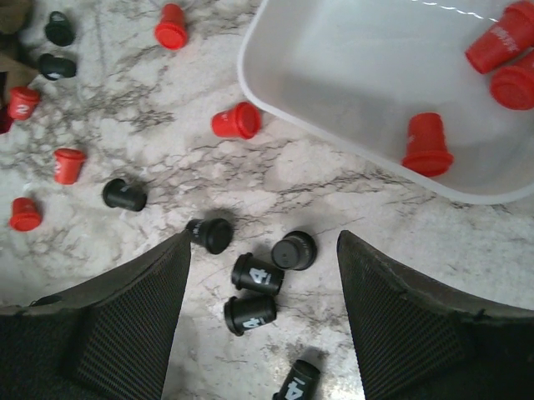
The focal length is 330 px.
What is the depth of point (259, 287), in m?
0.29
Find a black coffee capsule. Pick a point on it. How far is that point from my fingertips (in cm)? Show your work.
Where the fingertips would meet: pixel (256, 241), depth ≈ 14.9 cm
Black coffee capsule: pixel (245, 314), depth ≈ 29.3 cm
Ahead = object depth − fingertip depth = 29.3 − 14.9 = 14.4 cm
Right of the fingertips ≈ -1.5 cm
Down from the fingertips ≈ 8.3 cm
Total distance = √(ahead² + right² + down²) = √(14.4² + (-1.5)² + 8.3²) = 16.7 cm
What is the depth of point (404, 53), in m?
0.28
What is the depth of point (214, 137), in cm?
36.0
